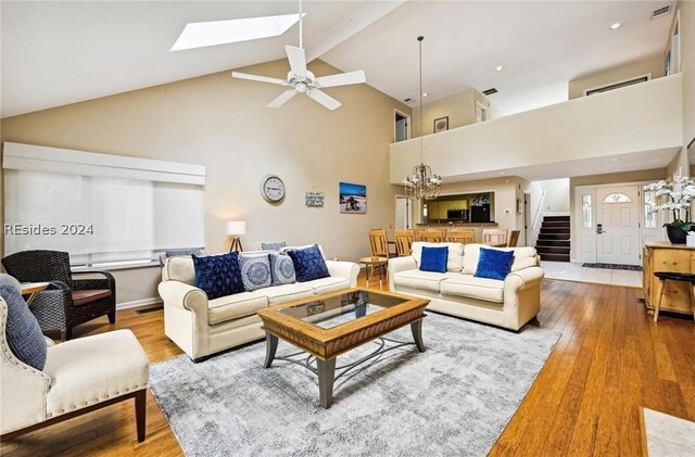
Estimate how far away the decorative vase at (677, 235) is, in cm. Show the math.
Edges: (666, 232), (687, 232)
Actual span ≈ 26.4 cm
Apparent span = 687 - 666 = 21 px
Focal length ≈ 290 px
Distance = focal length · actual span / apparent span = 290 · 26.4 / 21 = 364.6 cm
